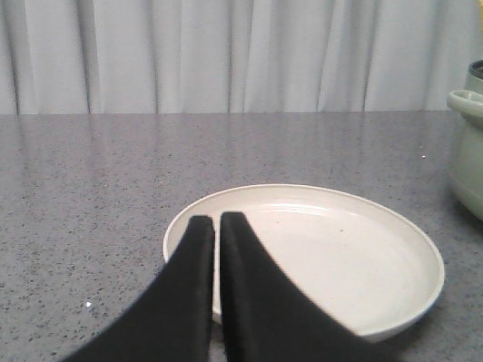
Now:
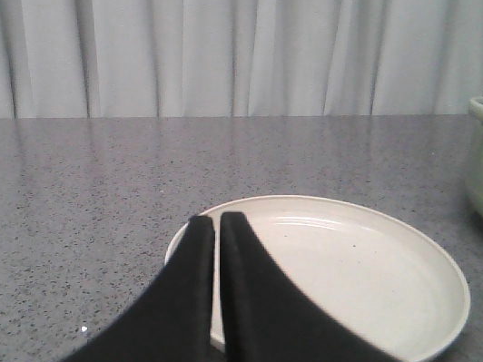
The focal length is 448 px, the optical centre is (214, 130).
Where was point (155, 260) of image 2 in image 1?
[154, 244]
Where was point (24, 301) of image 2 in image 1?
[31, 281]
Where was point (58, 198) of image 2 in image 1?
[62, 188]
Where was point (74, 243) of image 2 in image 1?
[78, 229]
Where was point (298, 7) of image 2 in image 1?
[292, 6]
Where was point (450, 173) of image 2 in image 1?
[437, 165]
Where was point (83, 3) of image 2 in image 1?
[83, 2]
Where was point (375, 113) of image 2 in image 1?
[367, 110]
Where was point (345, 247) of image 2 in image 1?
[333, 231]
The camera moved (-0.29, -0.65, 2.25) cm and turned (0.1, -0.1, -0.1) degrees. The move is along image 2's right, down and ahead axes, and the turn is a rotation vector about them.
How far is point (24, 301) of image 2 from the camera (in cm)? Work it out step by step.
Same point in image 1: (31, 281)
Lens distortion: small
With the camera's turn undone = (31, 281) rotated by (-0.1, 0.1, 0.1) degrees = (32, 281)
Parallax in y = 281 − 301 = -20 px
Pixels from centre = 281 − 130 = 151 px
Depth = (focal length × move down − pixels from centre × move ahead) / parallax = (448 × (-0.65) − 151 × 2.25) / (-20) = (-291.2 − 339.75) / (-20) = -630.95 / (-20) = 31.5 cm
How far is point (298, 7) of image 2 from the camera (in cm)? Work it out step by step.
Same point in image 1: (292, 6)
Lens distortion: small
With the camera's turn undone = (292, 6) rotated by (-0.1, 0.1, 0.1) degrees = (293, 7)
Parallax in x = 293 − 298 = -5 px, too small to triangulate
Estimated depth ≈ 73.3 cm
